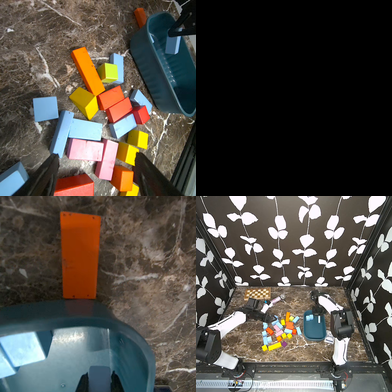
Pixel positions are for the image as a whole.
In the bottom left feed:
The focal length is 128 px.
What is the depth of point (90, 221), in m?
0.10
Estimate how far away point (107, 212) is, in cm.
10.7
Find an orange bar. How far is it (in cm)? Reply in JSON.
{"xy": [80, 255], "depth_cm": 10.3}
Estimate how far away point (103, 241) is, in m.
0.11
